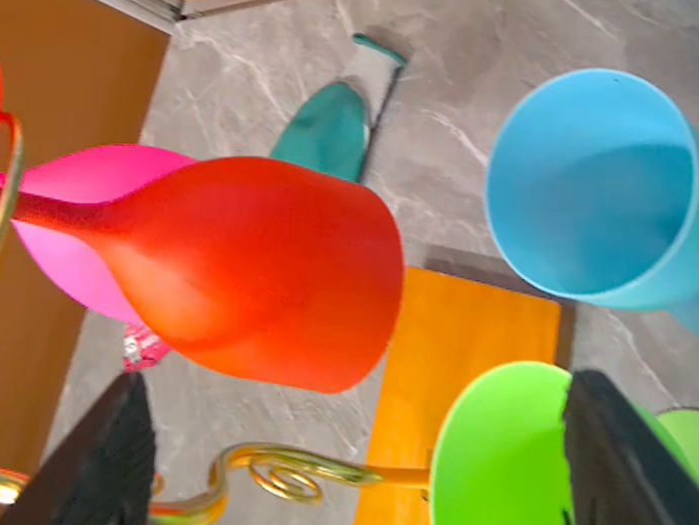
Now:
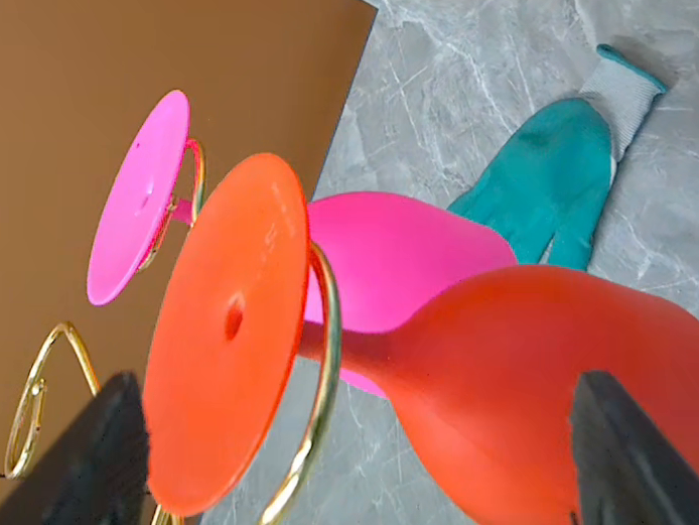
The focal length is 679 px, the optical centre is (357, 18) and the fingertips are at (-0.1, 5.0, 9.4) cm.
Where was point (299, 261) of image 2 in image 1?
out of view
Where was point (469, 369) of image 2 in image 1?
[167, 220]
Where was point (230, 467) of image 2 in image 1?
out of view
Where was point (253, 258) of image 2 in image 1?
out of view
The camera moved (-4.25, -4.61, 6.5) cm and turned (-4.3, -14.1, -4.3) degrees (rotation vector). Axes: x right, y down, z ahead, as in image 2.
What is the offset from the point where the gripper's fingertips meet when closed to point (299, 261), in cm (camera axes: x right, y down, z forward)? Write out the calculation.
Same point in image 1: out of view, so can't triangulate
Estimated depth ≈ 14.9 cm
Right of the camera ≈ -1.3 cm
Down from the camera ≈ 5.0 cm
Offset = (right, down, depth) − fingertips = (-1.3, 5.0, 14.9) − (-0.1, 5.0, 9.4) = (-1.2, 0.0, 5.5) cm
Between the fingers? no
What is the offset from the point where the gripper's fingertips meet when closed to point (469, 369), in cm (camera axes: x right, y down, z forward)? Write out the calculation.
Same point in image 1: (167, 220)
Lens distortion: small
With the camera's turn undone = (167, 220) rotated by (4.3, 14.1, 4.3) degrees = (329, 151)
Disparity in y = 151 − 369 = -218 px
Pixels from centre = 151 − 18 = 133 px
Depth = (focal length × move down − pixels from centre × move ahead) / disparity = (679 × (-4.61) − 133 × 6.5) / (-218) = (-3130.19 − 864.5) / (-218) = -3994.69 / (-218) = 18.3 cm
Right of the camera ≈ 3.0 cm
Down from the camera ≈ 8.9 cm
Offset = (right, down, depth) − fingertips = (3.0, 8.9, 18.3) − (-0.1, 5.0, 9.4) = (3.1, 3.9, 8.9) cm
Between the fingers? no
